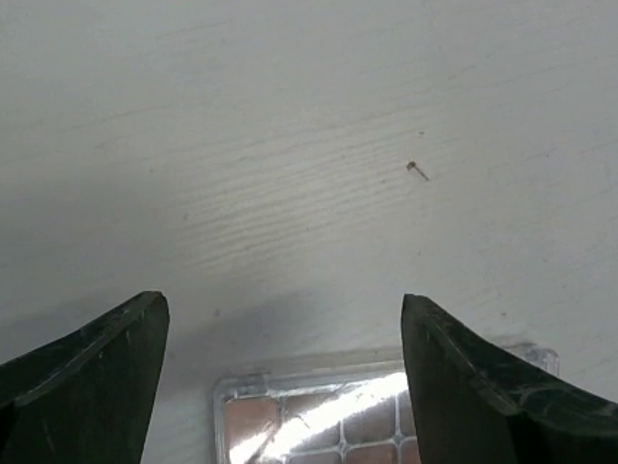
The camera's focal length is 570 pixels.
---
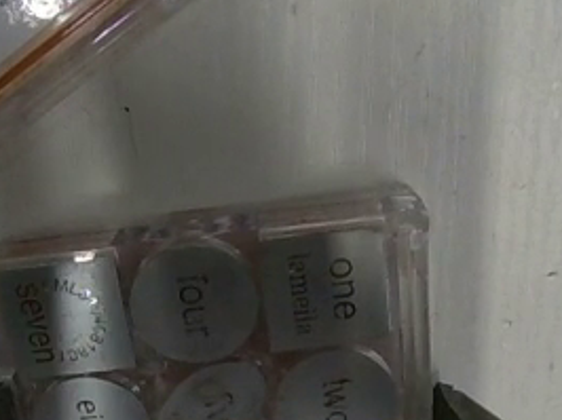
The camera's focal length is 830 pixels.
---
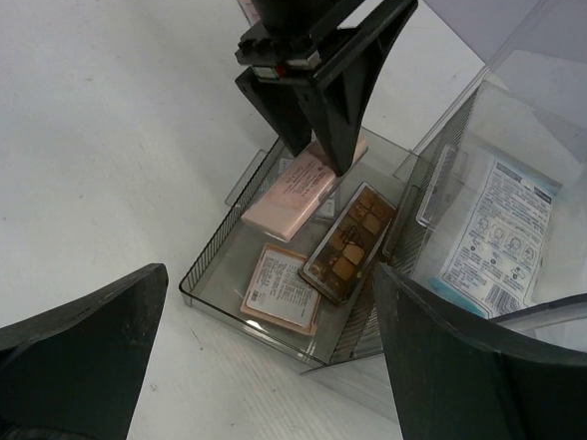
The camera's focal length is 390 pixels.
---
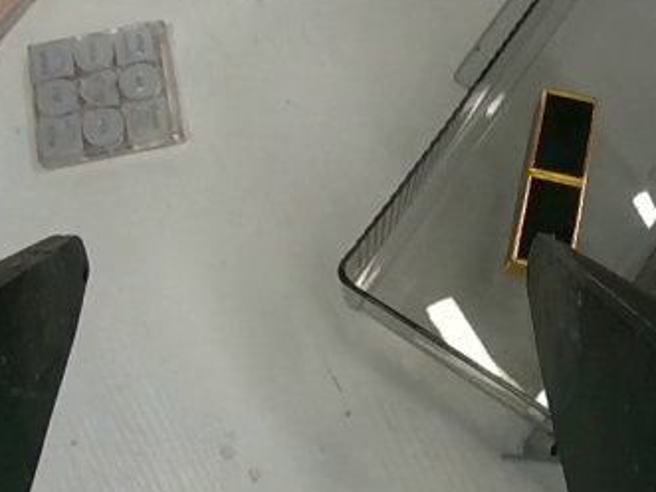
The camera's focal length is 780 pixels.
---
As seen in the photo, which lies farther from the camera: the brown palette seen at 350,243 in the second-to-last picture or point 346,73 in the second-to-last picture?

The brown palette seen at 350,243 in the second-to-last picture

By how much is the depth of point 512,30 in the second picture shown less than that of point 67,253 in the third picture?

215 millimeters

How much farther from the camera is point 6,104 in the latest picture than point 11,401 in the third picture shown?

326 millimeters

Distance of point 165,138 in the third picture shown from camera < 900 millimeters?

Yes

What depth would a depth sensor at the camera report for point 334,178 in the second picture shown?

~134 millimeters

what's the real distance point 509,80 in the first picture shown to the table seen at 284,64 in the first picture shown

~90 millimeters

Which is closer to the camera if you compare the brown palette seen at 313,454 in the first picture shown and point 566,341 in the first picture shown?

The brown palette seen at 313,454 in the first picture shown

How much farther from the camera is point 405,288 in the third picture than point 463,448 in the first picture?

27 millimeters

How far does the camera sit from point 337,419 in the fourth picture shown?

~355 millimeters

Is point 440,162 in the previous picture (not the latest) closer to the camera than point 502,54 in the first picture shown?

No

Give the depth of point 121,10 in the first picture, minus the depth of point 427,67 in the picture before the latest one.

-364 millimeters

